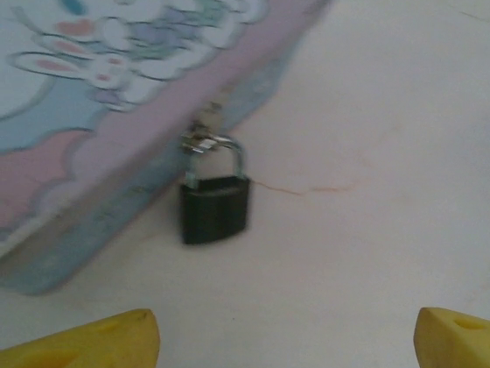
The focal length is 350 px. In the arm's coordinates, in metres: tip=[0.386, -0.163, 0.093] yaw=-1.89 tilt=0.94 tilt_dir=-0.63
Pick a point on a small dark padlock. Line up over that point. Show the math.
Small dark padlock: pixel (214, 203)
Going straight down, the gripper lands at: (226, 333)
Error right in the image ≈ -0.014 m
Error up in the image ≈ 0.051 m
Image right, in the arm's axes = (cos(yaw), sin(yaw)) = (cos(-1.89), sin(-1.89)) = (-0.314, -0.949)
Image up, in the arm's axes = (-sin(yaw), cos(yaw)) = (0.949, -0.314)
Move = error right * image right + error up * image up = -0.014 * (-0.314, -0.949) + 0.051 * (0.949, -0.314) = (0.053, -0.003) m
New position = tip + move = (0.386, -0.163) + (0.053, -0.003) = (0.439, -0.166) m
Distance to move = sqrt(0.053^2 + (-0.003)^2) = 0.053 m
Lined up already (within 0.02 m)? 0.053 >= 0.02, so no
